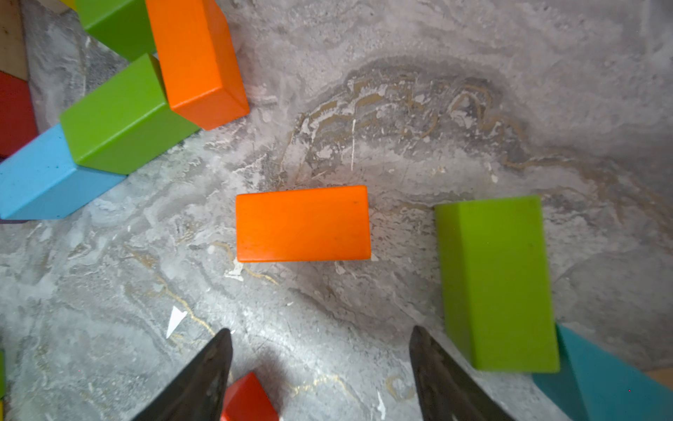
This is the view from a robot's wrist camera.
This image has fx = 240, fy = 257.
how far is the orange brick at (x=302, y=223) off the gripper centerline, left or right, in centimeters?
1.0 cm to the left
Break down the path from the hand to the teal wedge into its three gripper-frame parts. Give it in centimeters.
9.7 cm to the right, 0.0 cm down, 1.3 cm back
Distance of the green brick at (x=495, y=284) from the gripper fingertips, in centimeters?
Roughly 6.9 cm
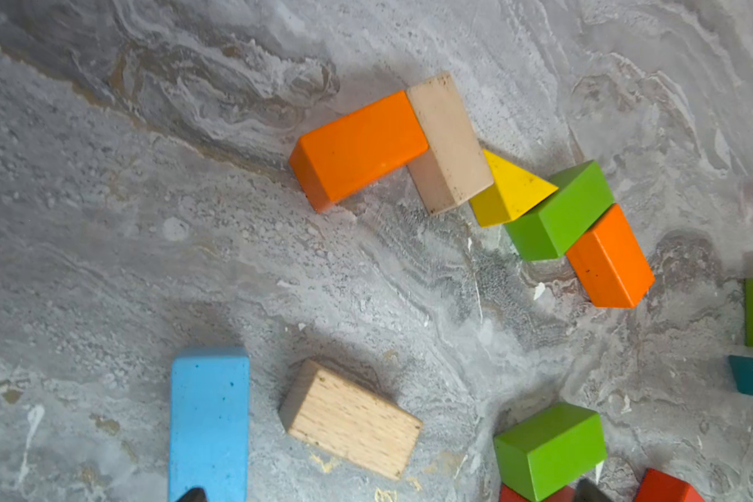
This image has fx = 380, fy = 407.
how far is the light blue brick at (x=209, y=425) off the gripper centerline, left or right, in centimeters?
7.0 cm to the left
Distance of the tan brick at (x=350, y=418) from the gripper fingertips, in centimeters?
Roughly 7.5 cm
